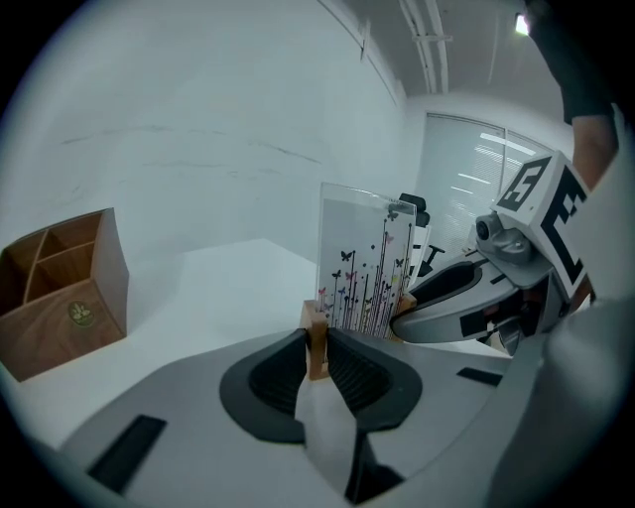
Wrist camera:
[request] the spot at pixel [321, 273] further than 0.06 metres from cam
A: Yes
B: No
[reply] A
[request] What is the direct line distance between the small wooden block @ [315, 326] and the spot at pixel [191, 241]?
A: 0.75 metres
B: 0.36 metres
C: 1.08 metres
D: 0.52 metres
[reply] D
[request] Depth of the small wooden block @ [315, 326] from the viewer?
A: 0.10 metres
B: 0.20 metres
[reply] A
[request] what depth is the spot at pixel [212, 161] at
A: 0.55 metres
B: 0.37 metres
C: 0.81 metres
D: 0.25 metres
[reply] B
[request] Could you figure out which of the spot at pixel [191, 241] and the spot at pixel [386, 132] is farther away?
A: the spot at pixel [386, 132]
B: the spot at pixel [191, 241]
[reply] A
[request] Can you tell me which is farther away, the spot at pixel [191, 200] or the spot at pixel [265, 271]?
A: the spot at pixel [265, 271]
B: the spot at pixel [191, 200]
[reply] B
